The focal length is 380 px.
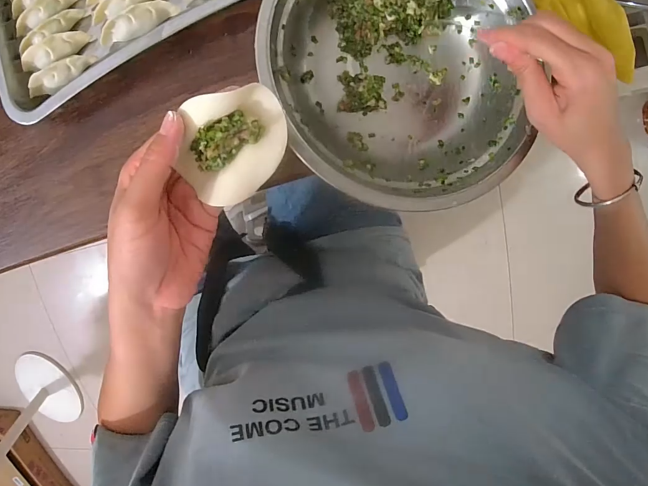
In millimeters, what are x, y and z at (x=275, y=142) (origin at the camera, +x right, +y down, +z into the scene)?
(-28, -57, 214)

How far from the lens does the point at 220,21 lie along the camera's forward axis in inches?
11.03

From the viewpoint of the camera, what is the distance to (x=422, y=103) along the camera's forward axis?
31.7 cm

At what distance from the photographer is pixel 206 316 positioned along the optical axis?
17.75 inches

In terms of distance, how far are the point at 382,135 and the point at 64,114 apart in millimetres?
297

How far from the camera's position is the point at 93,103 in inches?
11.13

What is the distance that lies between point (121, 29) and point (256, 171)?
7.44 inches

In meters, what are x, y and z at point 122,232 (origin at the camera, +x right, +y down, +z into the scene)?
(-0.110, -0.002, 0.190)

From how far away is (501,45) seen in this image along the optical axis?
198 mm

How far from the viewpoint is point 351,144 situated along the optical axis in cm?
31.2

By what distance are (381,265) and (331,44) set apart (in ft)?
0.950

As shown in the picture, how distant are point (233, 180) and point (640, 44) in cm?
168.5

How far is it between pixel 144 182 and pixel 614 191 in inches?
12.26

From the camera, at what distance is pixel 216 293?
1.542 feet

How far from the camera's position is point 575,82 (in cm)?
17.4

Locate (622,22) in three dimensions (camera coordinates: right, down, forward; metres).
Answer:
(0.330, -0.230, 0.272)

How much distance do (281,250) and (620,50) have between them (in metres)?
0.479

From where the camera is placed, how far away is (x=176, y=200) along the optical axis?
0.232 meters
